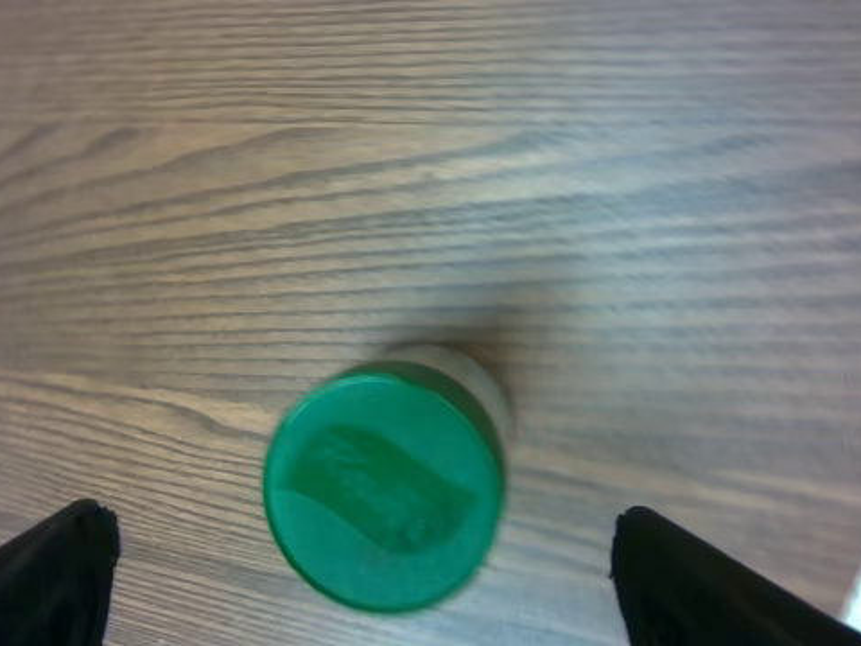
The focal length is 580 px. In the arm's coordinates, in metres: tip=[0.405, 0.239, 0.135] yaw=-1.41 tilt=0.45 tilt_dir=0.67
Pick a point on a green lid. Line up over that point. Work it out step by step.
Green lid: pixel (384, 460)
Spot straight below the gripper: (422, 458)
Error right in the image ≈ -0.009 m
Error up in the image ≈ -0.001 m
Image right, in the arm's axes = (cos(yaw), sin(yaw)) = (cos(-1.41), sin(-1.41)) = (0.160, -0.987)
Image up, in the arm's axes = (-sin(yaw), cos(yaw)) = (0.987, 0.160)
Move = error right × image right + error up × image up = -0.009 × (0.160, -0.987) + (-0.001) × (0.987, 0.160) = (-0.002, 0.009) m
Goal = tip + move = (0.405, 0.239) + (-0.002, 0.009) = (0.403, 0.248) m
Length of the move = √((-0.002)² + 0.009²) = 0.009 m
Lined up before moving (within 0.02 m)? 0.009 < 0.02, so yes
